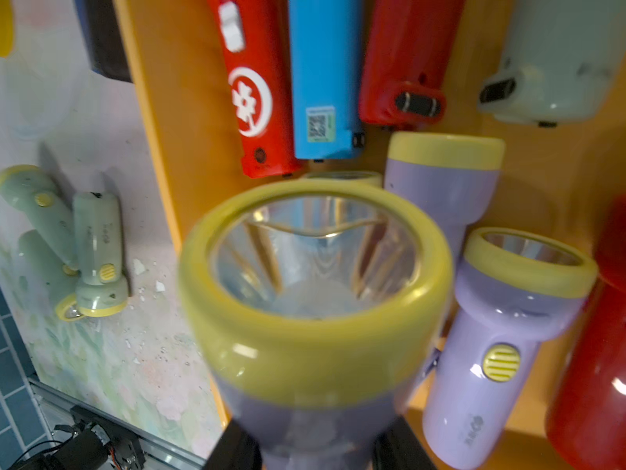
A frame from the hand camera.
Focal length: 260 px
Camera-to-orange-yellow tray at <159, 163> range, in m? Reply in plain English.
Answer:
The orange-yellow tray at <159, 163> appears at a camera distance of 0.137 metres.
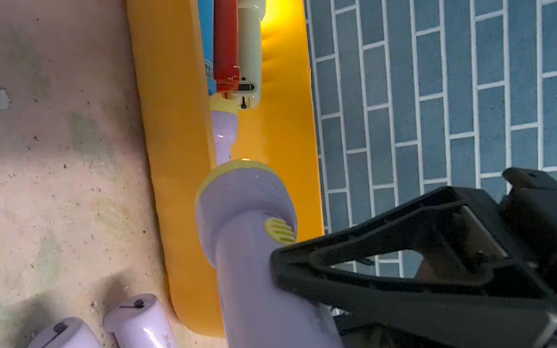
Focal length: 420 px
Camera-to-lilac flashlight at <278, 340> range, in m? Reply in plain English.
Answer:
The lilac flashlight at <278, 340> appears at a camera distance of 0.116 metres.
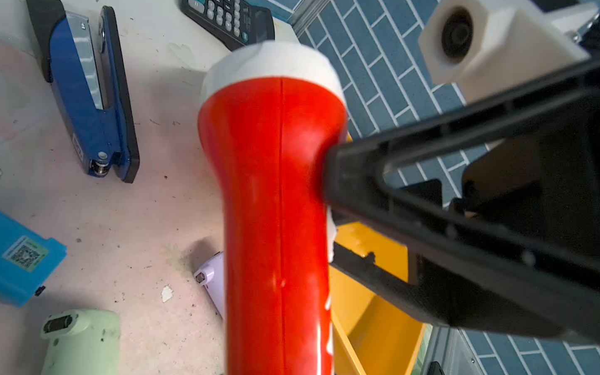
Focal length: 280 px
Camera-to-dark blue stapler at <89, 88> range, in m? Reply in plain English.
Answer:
The dark blue stapler at <89, 88> appears at a camera distance of 0.214 metres.
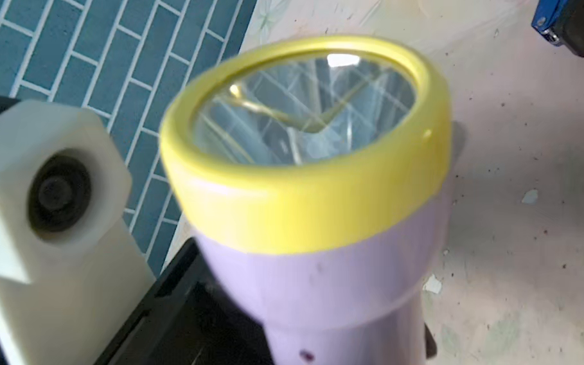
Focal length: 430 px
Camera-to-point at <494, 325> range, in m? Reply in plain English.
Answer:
The point at <494, 325> appears at a camera distance of 0.274 metres.
